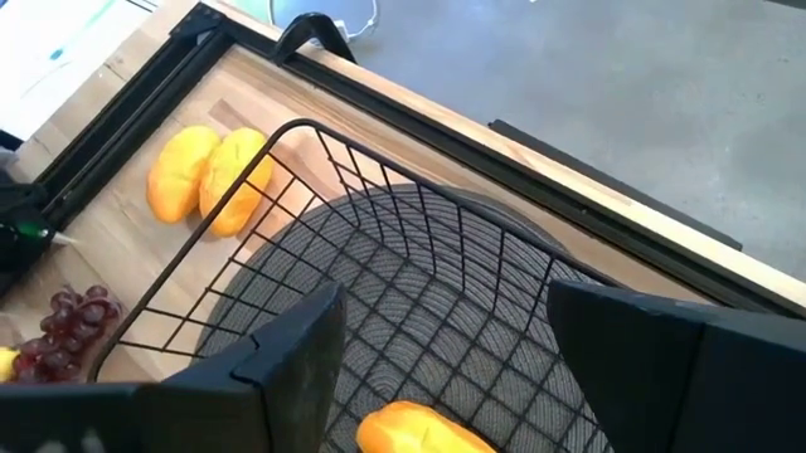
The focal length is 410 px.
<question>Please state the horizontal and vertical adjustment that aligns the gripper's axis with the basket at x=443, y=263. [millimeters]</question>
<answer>It's 18mm to the right and 97mm down.</answer>
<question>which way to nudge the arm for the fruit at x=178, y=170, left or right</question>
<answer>For the fruit at x=178, y=170, it's left.</answer>
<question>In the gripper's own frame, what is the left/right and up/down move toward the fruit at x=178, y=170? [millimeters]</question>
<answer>It's 252mm to the left and 37mm down in the gripper's frame.</answer>
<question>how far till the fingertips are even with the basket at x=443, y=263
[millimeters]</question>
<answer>222mm ahead.</answer>
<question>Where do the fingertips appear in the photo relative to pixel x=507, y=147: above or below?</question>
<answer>In the photo, the fingertips are below pixel x=507, y=147.</answer>
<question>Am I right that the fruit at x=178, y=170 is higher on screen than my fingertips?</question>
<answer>Yes.</answer>
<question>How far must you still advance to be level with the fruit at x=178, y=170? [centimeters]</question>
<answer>Approximately 31.8cm.</answer>
